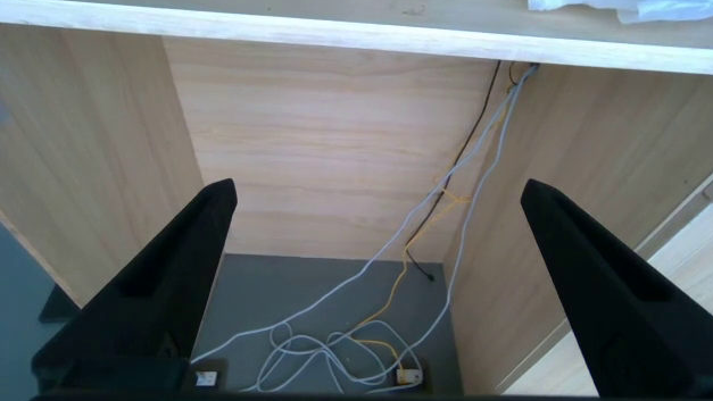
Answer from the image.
From the camera's viewpoint, the closer of the spot at pixel (628, 82) and the spot at pixel (232, 82) is the spot at pixel (628, 82).
From the camera's viewpoint, the closer of the spot at pixel (288, 385) and the spot at pixel (196, 49) is the spot at pixel (196, 49).
From the camera's viewpoint, the closer of the spot at pixel (424, 326) and the spot at pixel (511, 151) is the spot at pixel (511, 151).
Looking through the camera, the spot at pixel (323, 109) is about 92 cm away.
Going straight from the spot at pixel (323, 109) to the spot at pixel (232, 82) covers 21 cm.
A straight line from the spot at pixel (424, 326) to the spot at pixel (511, 151) would be 61 cm long.
The spot at pixel (628, 82) and the spot at pixel (196, 49) are 79 cm apart.
